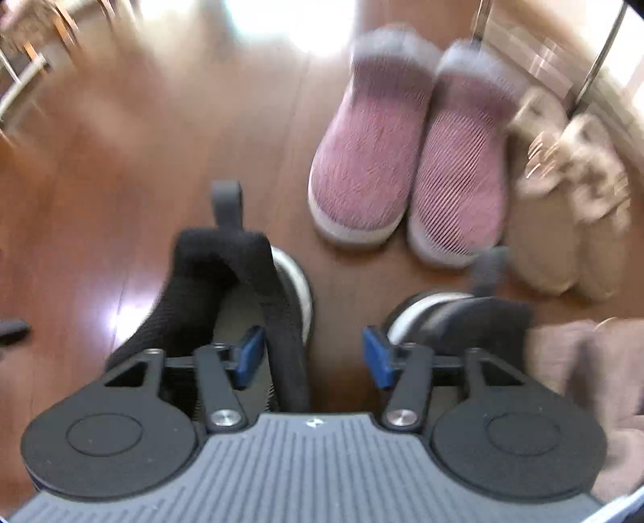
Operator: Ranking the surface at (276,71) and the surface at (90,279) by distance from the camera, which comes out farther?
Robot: The surface at (276,71), by depth.
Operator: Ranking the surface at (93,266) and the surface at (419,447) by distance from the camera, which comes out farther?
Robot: The surface at (93,266), by depth.
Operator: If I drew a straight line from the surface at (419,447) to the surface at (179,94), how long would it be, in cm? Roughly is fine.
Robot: Around 49 cm.
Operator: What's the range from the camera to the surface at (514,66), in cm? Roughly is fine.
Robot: Approximately 40 cm.
